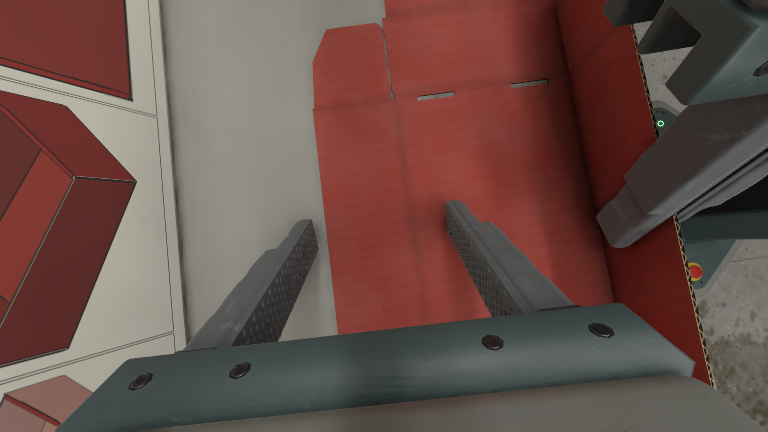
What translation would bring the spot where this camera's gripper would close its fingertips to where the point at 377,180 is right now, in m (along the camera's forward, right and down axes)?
(0.011, -0.002, -0.033)

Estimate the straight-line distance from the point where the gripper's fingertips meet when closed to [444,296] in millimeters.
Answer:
67

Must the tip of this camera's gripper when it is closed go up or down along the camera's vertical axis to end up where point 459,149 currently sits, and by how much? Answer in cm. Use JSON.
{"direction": "up", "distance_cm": 5.6}

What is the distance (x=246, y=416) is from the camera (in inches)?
2.38

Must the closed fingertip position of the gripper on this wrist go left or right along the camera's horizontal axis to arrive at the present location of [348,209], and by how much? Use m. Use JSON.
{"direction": "left", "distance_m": 0.023}

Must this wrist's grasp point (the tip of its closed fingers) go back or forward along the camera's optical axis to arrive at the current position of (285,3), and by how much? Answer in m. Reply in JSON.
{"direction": "forward", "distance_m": 0.027}

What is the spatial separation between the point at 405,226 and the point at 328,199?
59 millimetres

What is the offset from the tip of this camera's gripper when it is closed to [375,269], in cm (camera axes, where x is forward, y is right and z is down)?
(0.5, -0.4, 3.1)

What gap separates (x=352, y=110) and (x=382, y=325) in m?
0.157

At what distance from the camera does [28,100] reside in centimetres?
16.3

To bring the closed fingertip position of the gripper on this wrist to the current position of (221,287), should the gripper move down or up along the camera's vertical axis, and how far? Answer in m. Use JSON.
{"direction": "down", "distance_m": 0.044}

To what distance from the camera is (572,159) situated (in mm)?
219

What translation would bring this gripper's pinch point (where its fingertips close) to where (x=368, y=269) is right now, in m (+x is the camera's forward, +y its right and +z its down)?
(0.005, -0.009, 0.031)

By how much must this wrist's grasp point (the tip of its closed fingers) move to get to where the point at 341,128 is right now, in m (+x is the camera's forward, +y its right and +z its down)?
(0.015, -0.029, -0.072)

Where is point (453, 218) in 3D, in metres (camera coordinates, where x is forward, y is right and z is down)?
(0.180, 0.041, 0.001)

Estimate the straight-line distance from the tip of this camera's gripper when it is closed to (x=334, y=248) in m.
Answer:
0.037

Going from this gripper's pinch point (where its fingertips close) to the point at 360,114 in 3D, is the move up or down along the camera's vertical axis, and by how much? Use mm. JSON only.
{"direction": "up", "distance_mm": 82}

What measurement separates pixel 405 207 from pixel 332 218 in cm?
5.3

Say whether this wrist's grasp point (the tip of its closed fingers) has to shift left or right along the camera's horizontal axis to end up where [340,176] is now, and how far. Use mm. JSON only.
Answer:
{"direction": "left", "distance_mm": 29}

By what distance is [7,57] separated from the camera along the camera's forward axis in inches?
6.25
